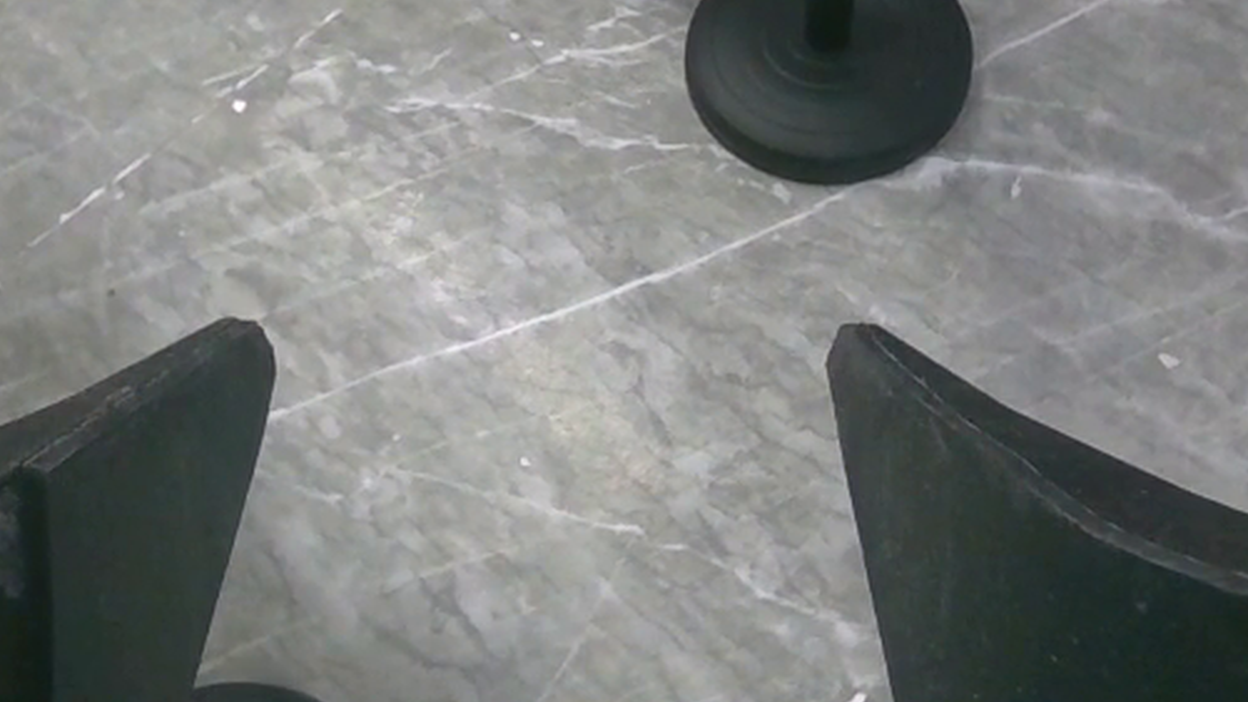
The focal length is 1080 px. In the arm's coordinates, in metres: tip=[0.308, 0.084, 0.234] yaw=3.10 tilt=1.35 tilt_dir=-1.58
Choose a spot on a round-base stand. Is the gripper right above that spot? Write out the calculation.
Round-base stand: pixel (828, 68)
Spot straight below the gripper: (672, 588)
Gap right in the image ≈ 0.066 m
Gap up in the image ≈ 0.183 m
Image right, in the arm's axes = (cos(yaw), sin(yaw)) = (cos(3.10), sin(3.10)) = (-0.999, 0.042)
Image up, in the arm's axes = (-sin(yaw), cos(yaw)) = (-0.042, -0.999)
Move = gap right · image right + gap up · image up = 0.066 · (-0.999, 0.042) + 0.183 · (-0.042, -0.999) = (-0.074, -0.180) m
Goal = tip + move = (0.308, 0.084) + (-0.074, -0.180) = (0.234, -0.096) m
Length of the move = √((-0.074)² + (-0.180)²) = 0.195 m
Lined up (within 0.02 m)? 0.195 ≥ 0.02, so no
